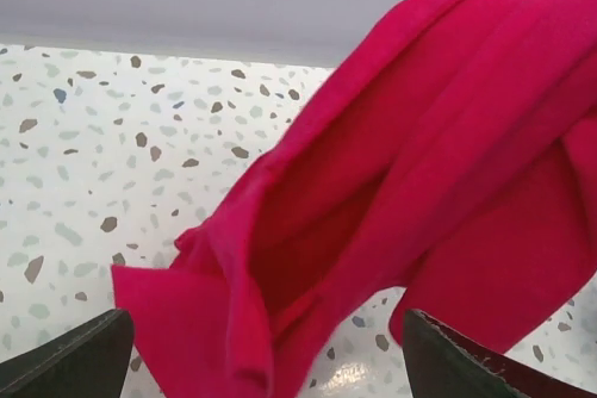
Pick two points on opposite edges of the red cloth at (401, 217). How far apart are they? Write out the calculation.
Real size ≈ 17.5 cm
Edges: (302, 111), (516, 341)
Size in pixels = √((516 - 302)² + (341 - 111)²) = 314 px
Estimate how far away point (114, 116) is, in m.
0.52
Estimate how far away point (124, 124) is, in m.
0.52
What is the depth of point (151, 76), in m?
0.56
